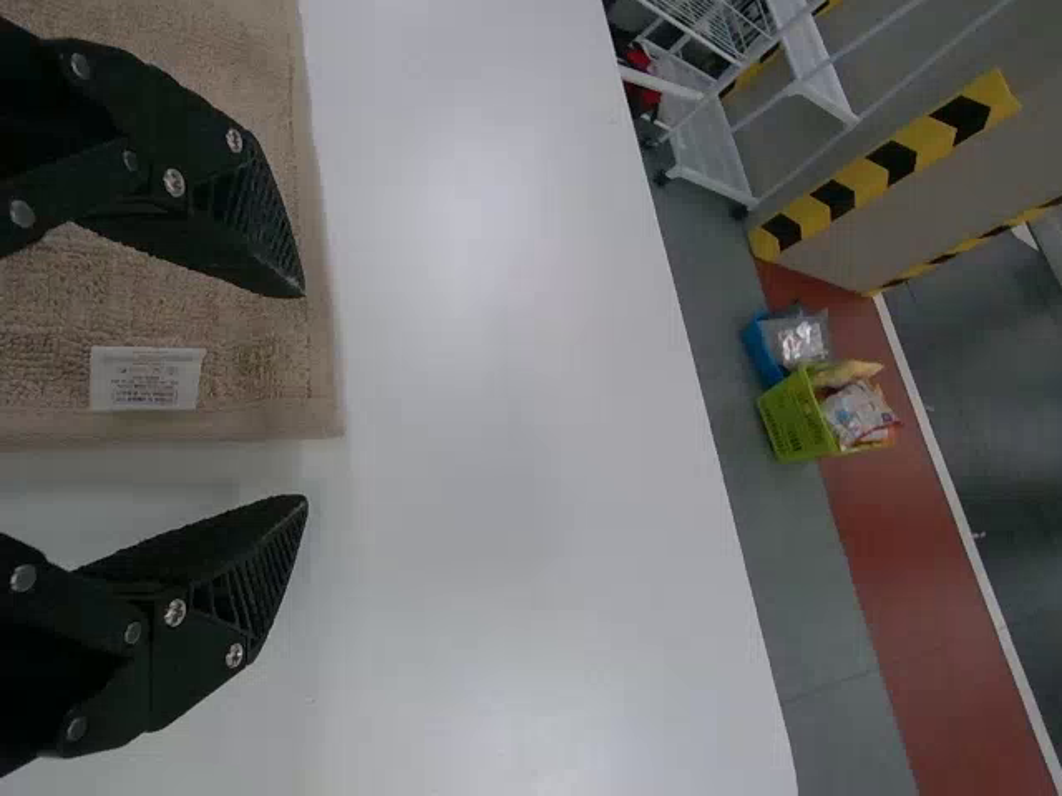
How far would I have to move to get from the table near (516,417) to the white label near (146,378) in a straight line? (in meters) 0.135 m.
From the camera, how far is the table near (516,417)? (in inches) 10.8 in.
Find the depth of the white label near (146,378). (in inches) 7.5 in.
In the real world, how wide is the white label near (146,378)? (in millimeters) 19 mm.
